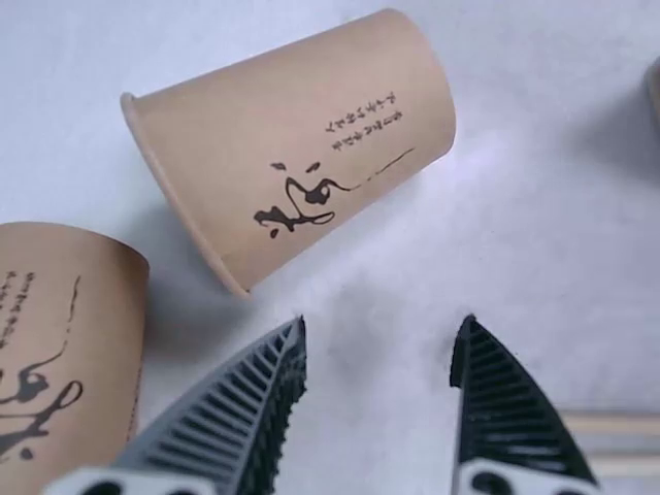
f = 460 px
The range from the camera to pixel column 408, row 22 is 14 centimetres.
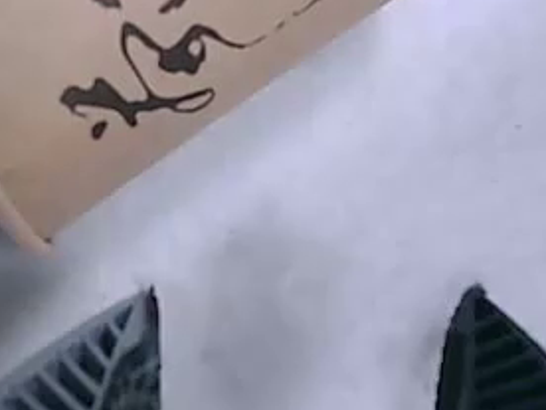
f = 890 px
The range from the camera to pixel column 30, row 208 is 13 centimetres.
